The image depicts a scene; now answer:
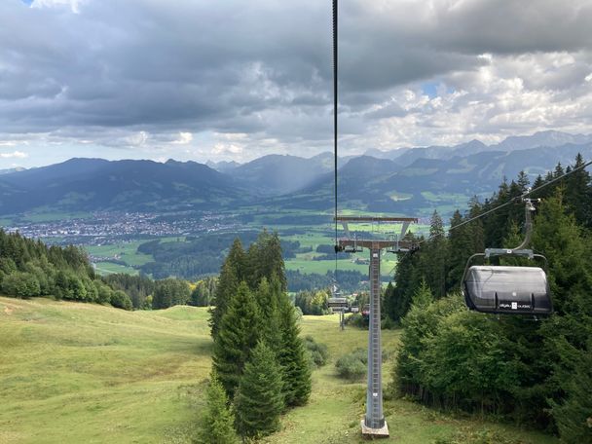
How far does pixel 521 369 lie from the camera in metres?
28.2

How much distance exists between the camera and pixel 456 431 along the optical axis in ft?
96.4

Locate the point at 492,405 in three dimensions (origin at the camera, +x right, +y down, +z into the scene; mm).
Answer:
(13899, 13003, 31984)

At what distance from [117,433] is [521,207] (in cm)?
5757

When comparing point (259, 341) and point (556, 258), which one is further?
point (259, 341)

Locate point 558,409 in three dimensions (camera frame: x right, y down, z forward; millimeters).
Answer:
(12760, 9114, 21953)

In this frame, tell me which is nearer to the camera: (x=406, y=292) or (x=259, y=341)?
(x=259, y=341)

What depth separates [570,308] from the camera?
25.6m

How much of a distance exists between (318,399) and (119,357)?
107 feet

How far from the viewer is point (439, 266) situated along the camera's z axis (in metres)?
67.4

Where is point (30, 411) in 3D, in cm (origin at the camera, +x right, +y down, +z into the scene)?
(-2556, 1825, 4350)

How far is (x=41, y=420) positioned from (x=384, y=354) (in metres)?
38.9

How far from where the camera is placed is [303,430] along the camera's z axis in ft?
110

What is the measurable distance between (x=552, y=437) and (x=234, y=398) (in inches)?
916

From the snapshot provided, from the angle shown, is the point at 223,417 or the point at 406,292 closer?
the point at 223,417

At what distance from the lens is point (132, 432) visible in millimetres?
36062

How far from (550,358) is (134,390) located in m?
40.9

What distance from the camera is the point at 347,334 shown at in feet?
255

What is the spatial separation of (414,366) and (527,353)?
11.1m

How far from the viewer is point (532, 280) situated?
15477 millimetres

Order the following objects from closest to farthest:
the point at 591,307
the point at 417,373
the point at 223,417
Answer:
1. the point at 591,307
2. the point at 223,417
3. the point at 417,373

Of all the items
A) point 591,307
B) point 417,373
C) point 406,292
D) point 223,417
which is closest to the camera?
point 591,307

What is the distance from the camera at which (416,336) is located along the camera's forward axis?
37.7m
